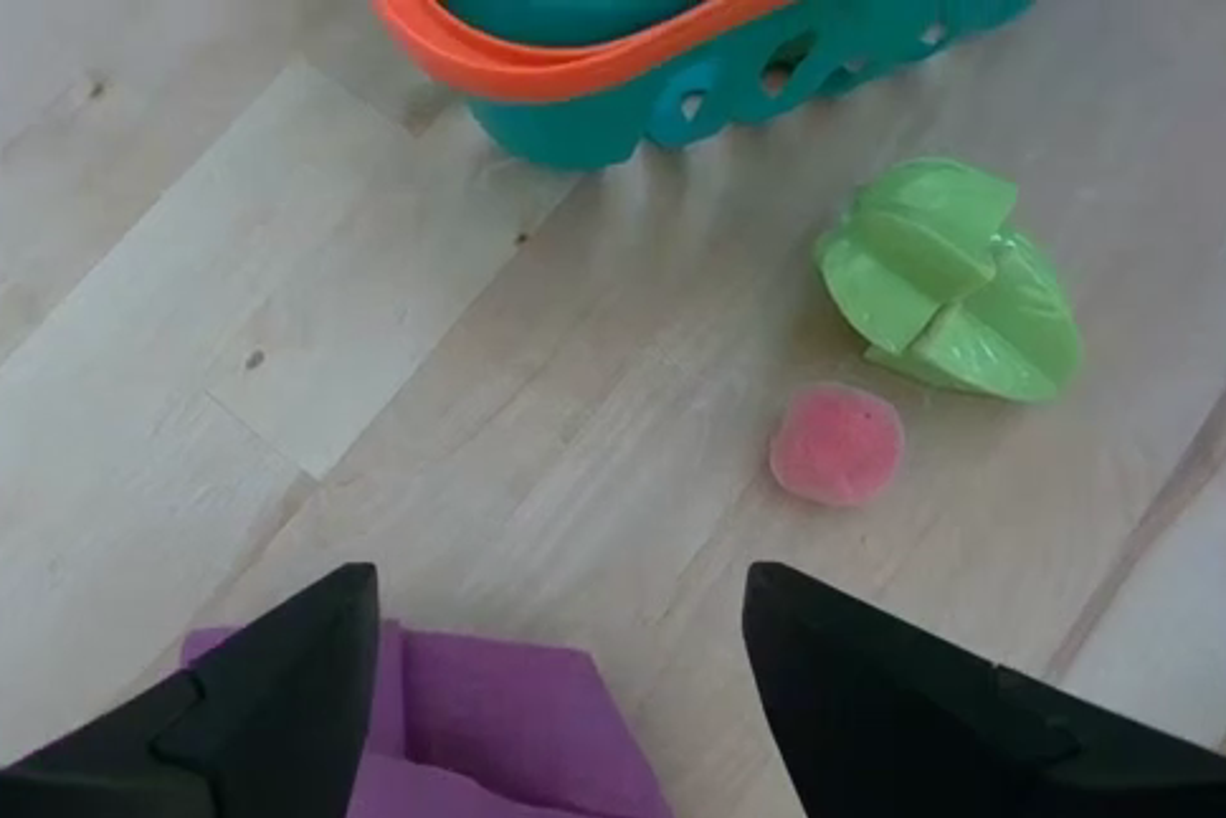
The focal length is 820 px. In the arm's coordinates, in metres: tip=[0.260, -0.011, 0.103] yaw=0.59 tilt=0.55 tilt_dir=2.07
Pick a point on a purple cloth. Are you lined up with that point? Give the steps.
Purple cloth: at (507, 811)
Where the gripper would land: (510, 618)
Offset right in the picture ≈ -0.003 m
Offset up in the picture ≈ -0.044 m
Picture right, in the arm's axes = (cos(yaw), sin(yaw)) = (cos(0.59), sin(0.59)) = (0.831, 0.556)
Picture up, in the arm's axes = (-sin(yaw), cos(yaw)) = (-0.556, 0.831)
Move = offset right · picture right + offset up · picture up = -0.003 · (0.831, 0.556) + (-0.044) · (-0.556, 0.831) = (0.022, -0.038) m
Goal = tip + move = (0.260, -0.011) + (0.022, -0.038) = (0.282, -0.049) m
Length of the move = √(0.022² + (-0.038)²) = 0.044 m
Lined up (within 0.02 m)? 0.044 ≥ 0.02, so no
